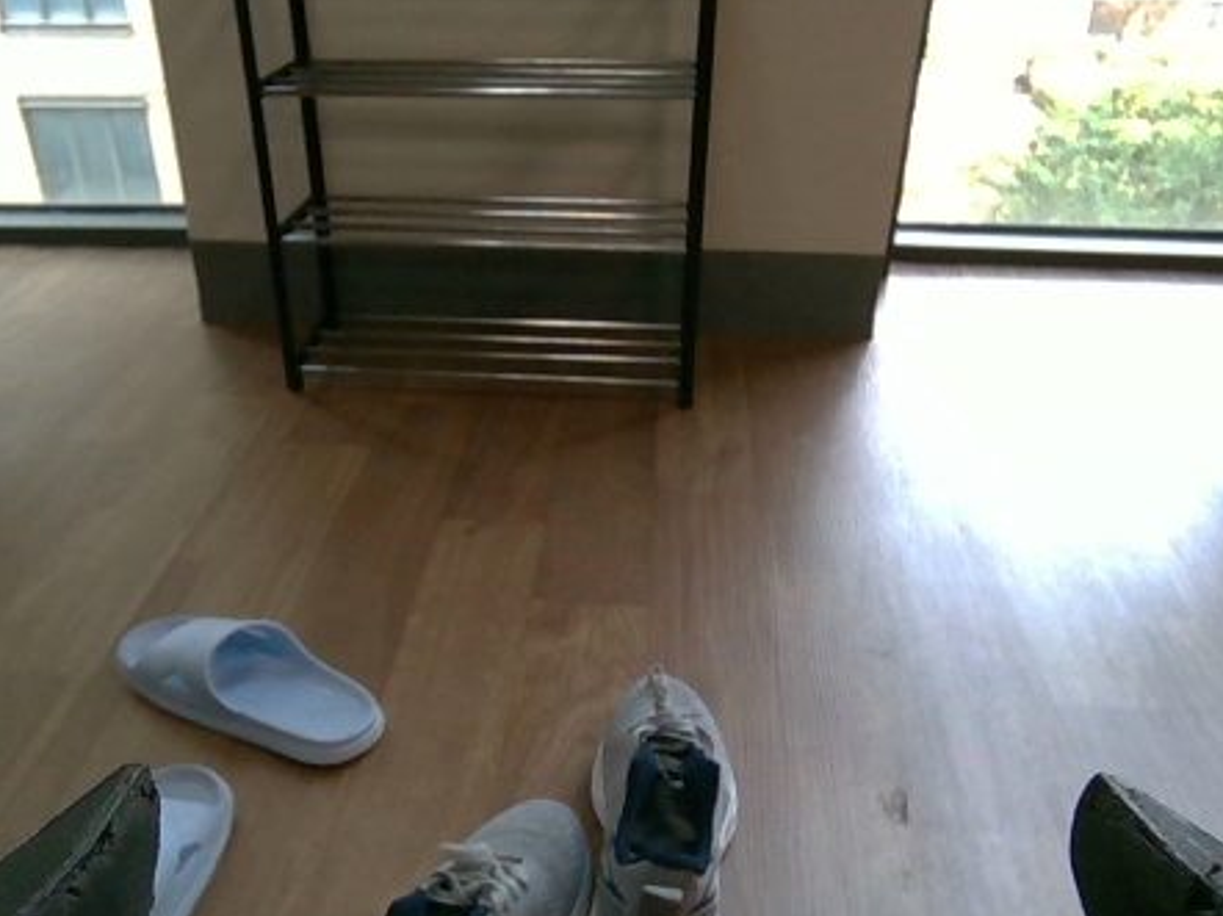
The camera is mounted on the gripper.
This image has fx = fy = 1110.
Question: If this photo were rotated 90 degrees clockwise, would the pale blue slipper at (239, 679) be below or above the sneaker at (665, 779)?
Answer: above

Question: Is the sneaker's pixel column index in the image higher than the pale blue slipper's?
Answer: yes

